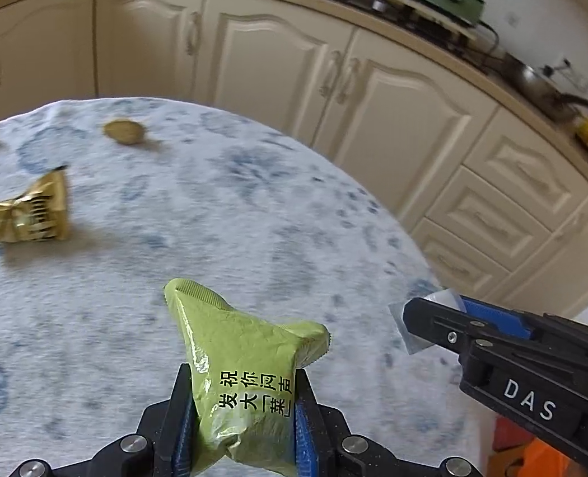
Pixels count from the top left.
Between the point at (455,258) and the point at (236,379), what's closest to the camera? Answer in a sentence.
Of the point at (455,258) and the point at (236,379), the shallower in depth is the point at (236,379).
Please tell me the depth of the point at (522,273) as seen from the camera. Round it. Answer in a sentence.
In this image, the depth of the point at (522,273) is roughly 108 centimetres.
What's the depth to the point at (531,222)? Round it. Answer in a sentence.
The estimated depth of the point at (531,222) from the camera is 94 centimetres.
